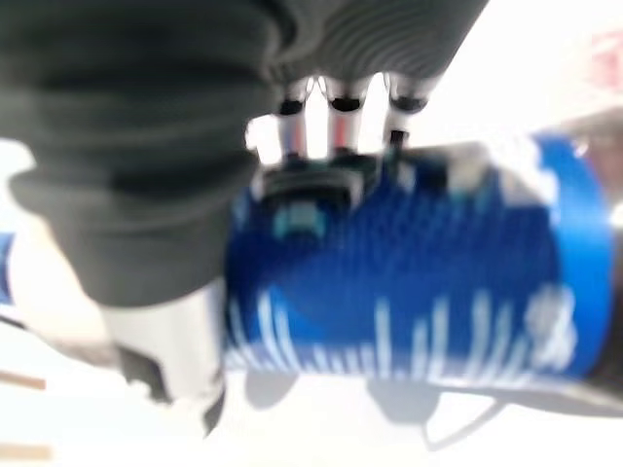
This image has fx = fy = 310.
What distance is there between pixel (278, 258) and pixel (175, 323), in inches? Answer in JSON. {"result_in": 1.2}
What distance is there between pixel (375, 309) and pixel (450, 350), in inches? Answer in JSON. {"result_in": 0.8}
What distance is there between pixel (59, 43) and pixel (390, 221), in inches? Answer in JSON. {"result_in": 2.7}
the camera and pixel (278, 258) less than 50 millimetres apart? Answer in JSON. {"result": false}
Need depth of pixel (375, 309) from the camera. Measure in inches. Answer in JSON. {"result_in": 3.0}
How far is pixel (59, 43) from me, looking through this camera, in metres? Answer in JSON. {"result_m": 0.038}
